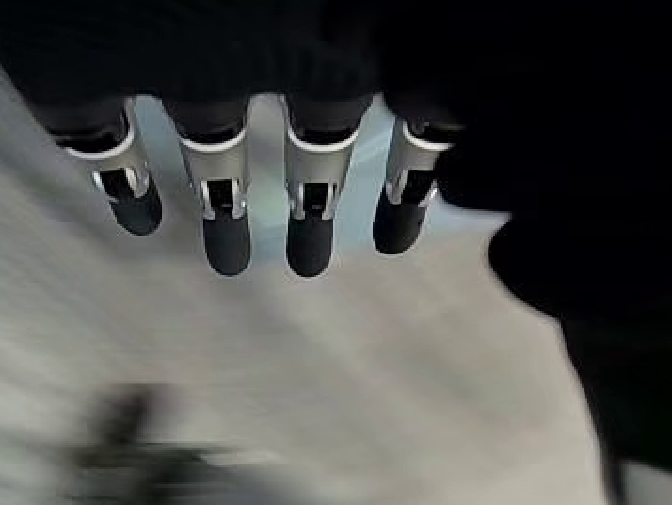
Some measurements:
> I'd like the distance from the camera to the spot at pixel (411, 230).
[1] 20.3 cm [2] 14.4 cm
1
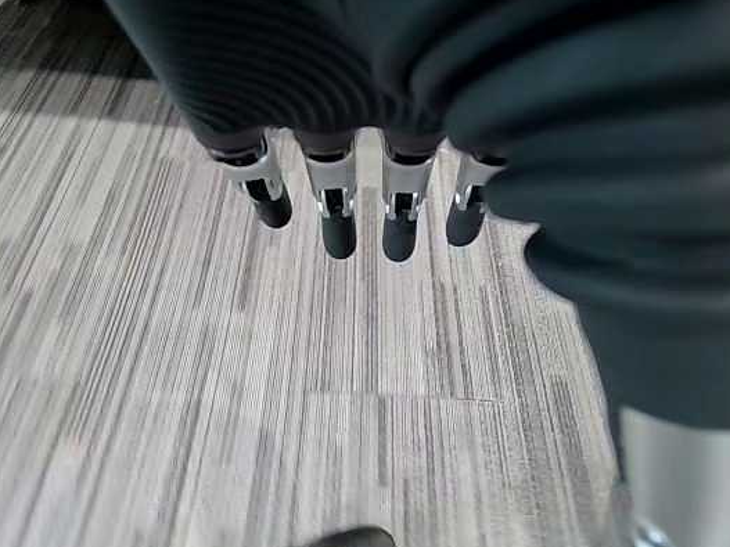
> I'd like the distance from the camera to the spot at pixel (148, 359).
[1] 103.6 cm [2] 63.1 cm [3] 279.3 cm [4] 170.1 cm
2
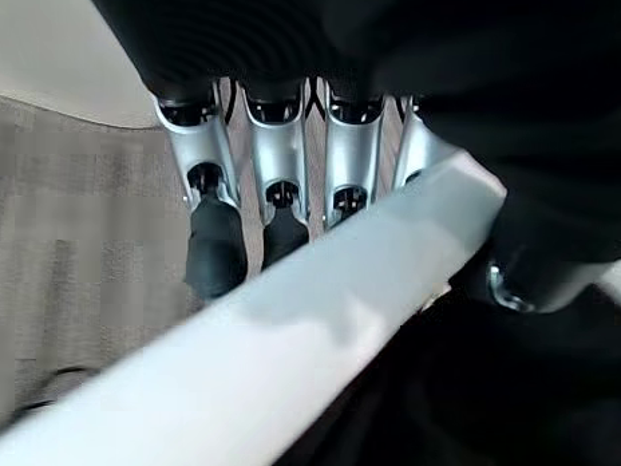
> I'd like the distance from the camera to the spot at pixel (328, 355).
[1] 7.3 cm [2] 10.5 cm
1
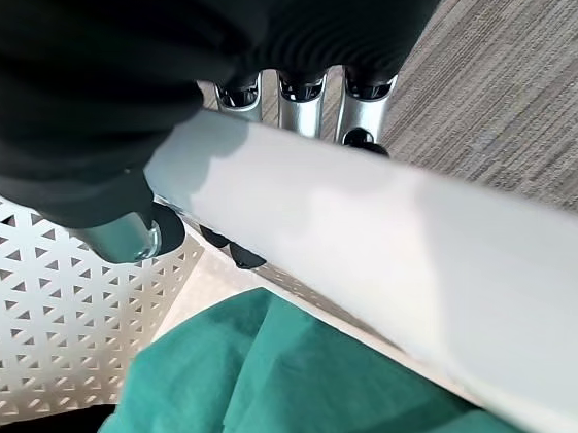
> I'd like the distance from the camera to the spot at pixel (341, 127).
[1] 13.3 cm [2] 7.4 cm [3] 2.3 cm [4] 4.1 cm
1
